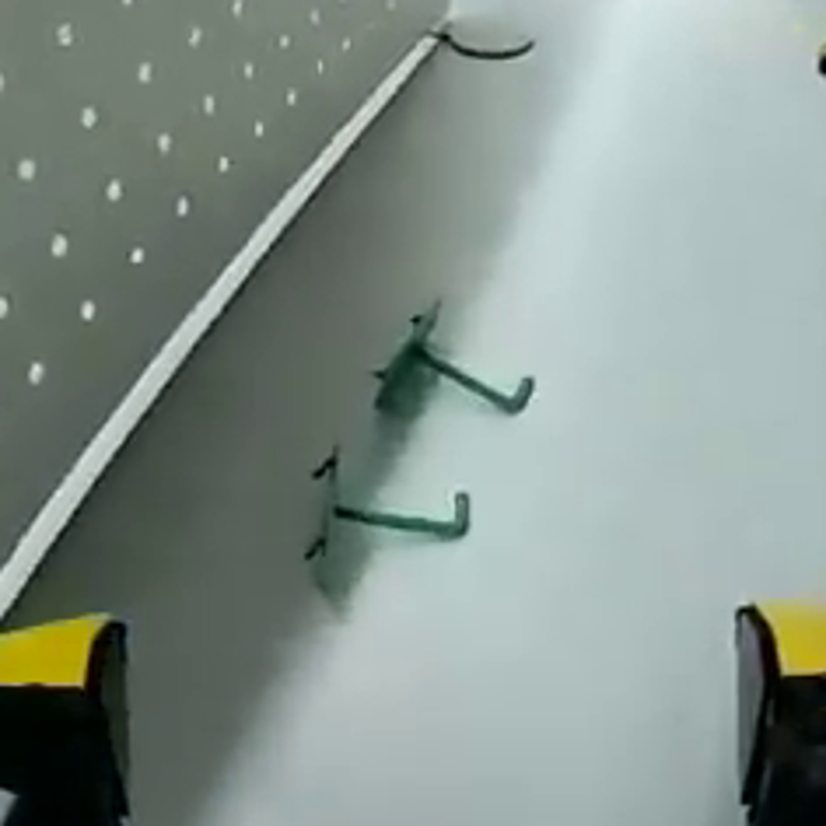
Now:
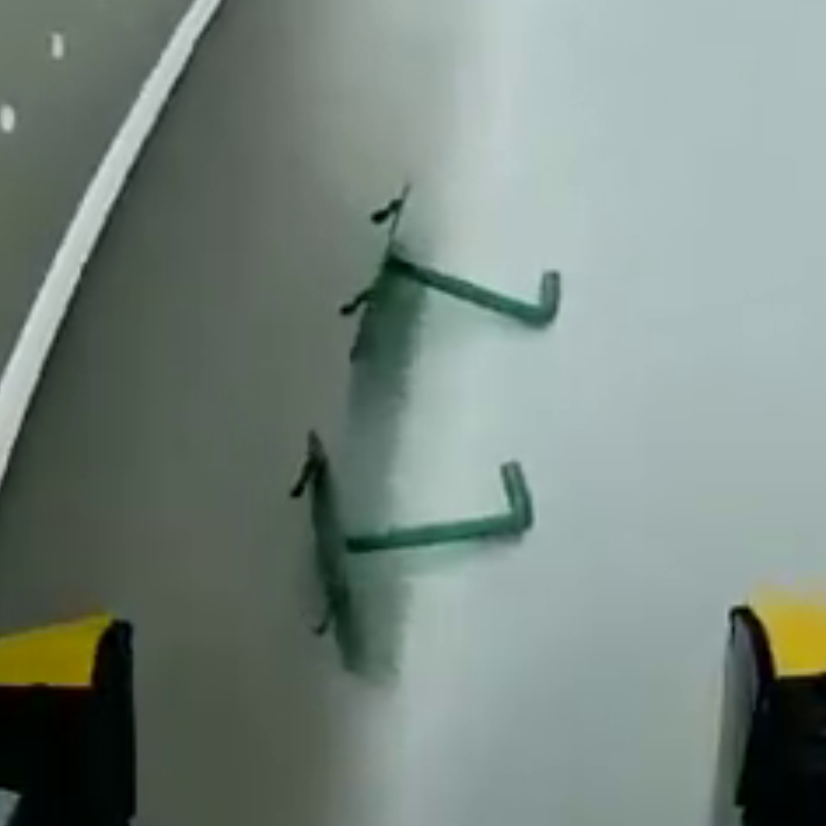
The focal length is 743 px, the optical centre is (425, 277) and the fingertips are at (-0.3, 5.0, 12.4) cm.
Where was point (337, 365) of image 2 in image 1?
[363, 408]
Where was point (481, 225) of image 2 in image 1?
[490, 335]
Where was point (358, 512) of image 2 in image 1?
[349, 497]
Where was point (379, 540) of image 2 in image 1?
[359, 515]
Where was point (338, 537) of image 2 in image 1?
[332, 506]
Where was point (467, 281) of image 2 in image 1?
[466, 373]
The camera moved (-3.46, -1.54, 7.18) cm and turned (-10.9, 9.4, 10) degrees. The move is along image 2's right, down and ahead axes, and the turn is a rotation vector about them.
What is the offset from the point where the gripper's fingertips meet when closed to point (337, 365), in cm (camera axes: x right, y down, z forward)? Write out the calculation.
Same point in image 1: (363, 408)
Lens distortion: small
With the camera's turn undone = (363, 408) rotated by (10.9, -9.4, -10) degrees = (252, 287)
Shift in x = 252 - 337 = -85 px
Pixels from centre = 252 - 425 = -173 px
Depth = (focal length * move right - pixels from centre * move ahead) / shift = (743 * (-3.46) - (-173) * 7.18) / (-85) = (-2570.78 - (-1242.14)) / (-85) = -1328.64 / (-85) = 15.6 cm
Right of the camera = (x - centre x) * depth / focal length = (337 - 425) * 15.6 / 743 = -1.8 cm
Down from the camera = (y - centre y) * depth / focal length = (365 - 277) * 15.6 / 743 = 1.8 cm
Offset = (right, down, depth) - fingertips = (-1.8, 1.8, 15.6) - (-0.3, 5.0, 12.4) = (-1.5, -3.2, 3.2) cm
Would closing now pinch that exact spot? no
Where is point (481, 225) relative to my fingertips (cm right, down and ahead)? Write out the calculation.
Same point in image 1: (490, 335)
Lens distortion: small
With the camera's turn undone = (490, 335) rotated by (10.9, -9.4, -10) degrees = (365, 192)
Shift in x = 365 - 481 = -116 px
Pixels from centre = 365 - 425 = -60 px
Depth = (focal length * move right - pixels from centre * move ahead) / shift = (743 * (-3.46) - (-60) * 7.18) / (-116) = (-2570.78 - (-430.8)) / (-116) = -2139.98 / (-116) = 18.4 cm
Right of the camera = (x - centre x) * depth / focal length = (481 - 425) * 18.4 / 743 = 1.4 cm
Down from the camera = (y - centre y) * depth / focal length = (225 - 277) * 18.4 / 743 = -1.3 cm
Offset = (right, down, depth) - fingertips = (1.4, -1.3, 18.4) - (-0.3, 5.0, 12.4) = (1.7, -6.3, 6.0) cm
Would closing now pinch that exact spot? no
